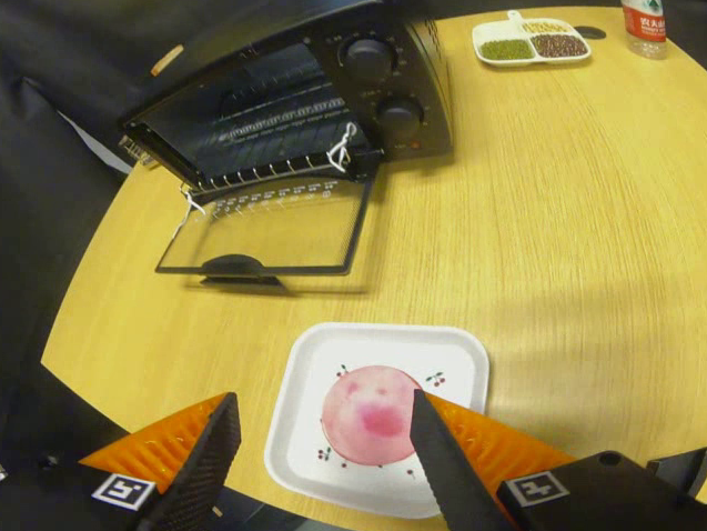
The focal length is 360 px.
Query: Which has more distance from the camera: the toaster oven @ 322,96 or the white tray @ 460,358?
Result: toaster oven
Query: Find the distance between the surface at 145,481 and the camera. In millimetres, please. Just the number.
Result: 65
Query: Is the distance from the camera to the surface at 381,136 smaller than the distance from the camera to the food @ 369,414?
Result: No
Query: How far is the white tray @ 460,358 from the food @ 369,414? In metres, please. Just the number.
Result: 0.08
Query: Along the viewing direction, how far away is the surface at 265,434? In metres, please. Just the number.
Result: 0.28
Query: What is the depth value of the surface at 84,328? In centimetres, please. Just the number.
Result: 50
